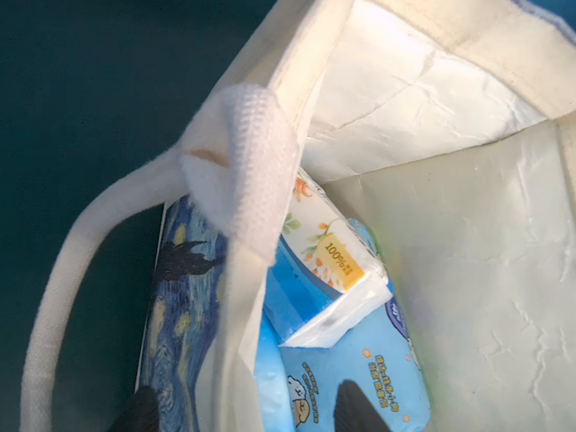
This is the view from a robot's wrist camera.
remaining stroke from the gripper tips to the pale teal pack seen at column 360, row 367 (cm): 9.6
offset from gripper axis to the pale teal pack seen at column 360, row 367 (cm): right 7.4, down 11.9
